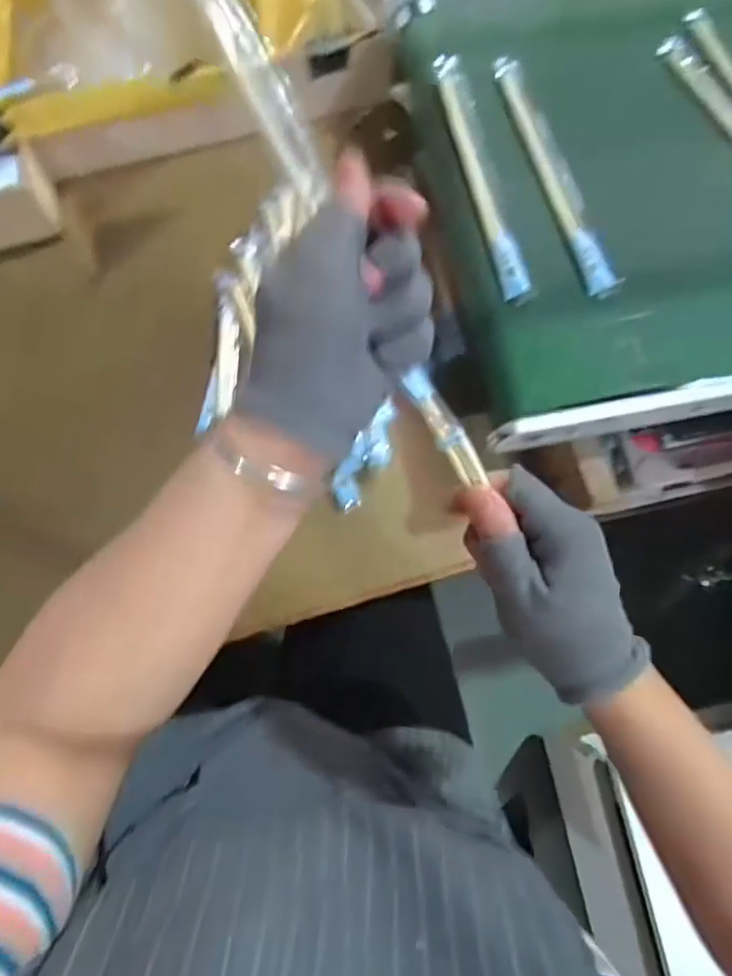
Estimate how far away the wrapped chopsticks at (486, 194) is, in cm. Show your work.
Opposite edges: (442, 55), (520, 302)
Physical size ≈ 21.0 cm
Size in the image = √((520 − 442)² + (302 − 55)²) = 259 px
Focal length ≈ 570 px
Distance from the camera = focal length × physical size / size in the image = 570 × 21.0 / 259 = 46.2 cm
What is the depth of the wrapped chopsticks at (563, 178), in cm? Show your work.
Opposite edges: (501, 57), (607, 296)
Physical size ≈ 21.2 cm
Size in the image = √((607 − 501)² + (296 − 57)²) = 261 px
Distance from the camera = focal length × physical size / size in the image = 570 × 21.2 / 261 = 46.3 cm
